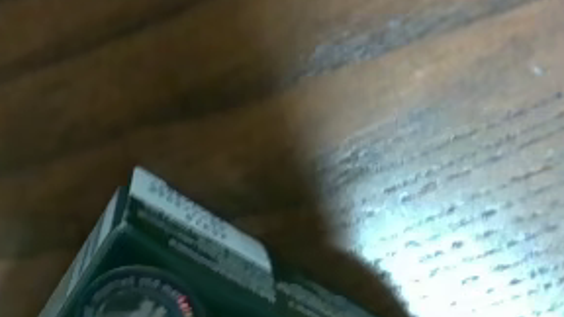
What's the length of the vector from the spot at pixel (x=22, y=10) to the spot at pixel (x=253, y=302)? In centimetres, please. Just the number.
5.6

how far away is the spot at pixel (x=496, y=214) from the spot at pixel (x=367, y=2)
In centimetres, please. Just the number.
4.3

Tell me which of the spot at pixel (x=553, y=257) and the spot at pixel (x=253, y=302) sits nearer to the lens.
spot at pixel (x=253, y=302)

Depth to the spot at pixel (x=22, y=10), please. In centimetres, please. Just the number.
9.4

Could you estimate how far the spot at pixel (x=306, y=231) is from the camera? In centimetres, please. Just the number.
11.2

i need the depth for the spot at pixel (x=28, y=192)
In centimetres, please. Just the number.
10.2

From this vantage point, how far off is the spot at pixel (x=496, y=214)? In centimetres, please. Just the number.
11.7

